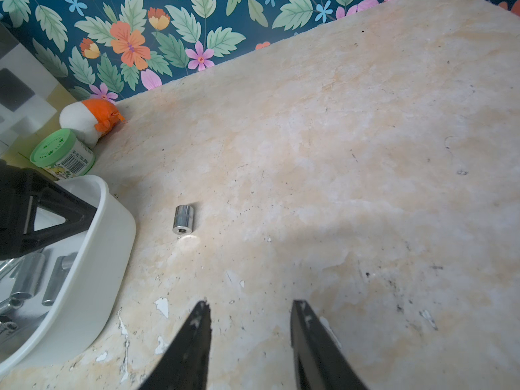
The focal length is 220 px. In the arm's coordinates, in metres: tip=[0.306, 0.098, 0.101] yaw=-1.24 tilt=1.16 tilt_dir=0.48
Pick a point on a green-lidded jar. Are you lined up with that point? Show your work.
Green-lidded jar: pixel (60, 153)
Where the gripper would land if lowered straight down: (284, 340)
Error right in the image ~ -0.301 m
Error up in the image ~ 0.219 m
Image right, in the arm's axes = (cos(yaw), sin(yaw)) = (cos(-1.24), sin(-1.24)) = (0.325, -0.946)
Image up, in the arm's axes = (-sin(yaw), cos(yaw)) = (0.946, 0.325)
Move = error right * image right + error up * image up = -0.301 * (0.325, -0.946) + 0.219 * (0.946, 0.325) = (0.109, 0.356) m
New position = tip + move = (0.306, 0.098) + (0.109, 0.356) = (0.415, 0.454) m
Distance to move = sqrt(0.109**2 + 0.356**2) = 0.372 m
Lined up (within 0.02 m)? 0.372 >= 0.02, so no
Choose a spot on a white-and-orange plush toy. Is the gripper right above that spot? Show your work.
White-and-orange plush toy: pixel (91, 118)
Where the gripper would land if lowered straight down: (284, 340)
Error right in the image ~ -0.287 m
Error up in the image ~ 0.295 m
Image right, in the arm's axes = (cos(yaw), sin(yaw)) = (cos(-1.24), sin(-1.24)) = (0.325, -0.946)
Image up, in the arm's axes = (-sin(yaw), cos(yaw)) = (0.946, 0.325)
Move = error right * image right + error up * image up = -0.287 * (0.325, -0.946) + 0.295 * (0.946, 0.325) = (0.186, 0.367) m
New position = tip + move = (0.306, 0.098) + (0.186, 0.367) = (0.492, 0.465) m
Distance to move = sqrt(0.186**2 + 0.367**2) = 0.411 m
Lined up (within 0.02 m)? 0.411 >= 0.02, so no
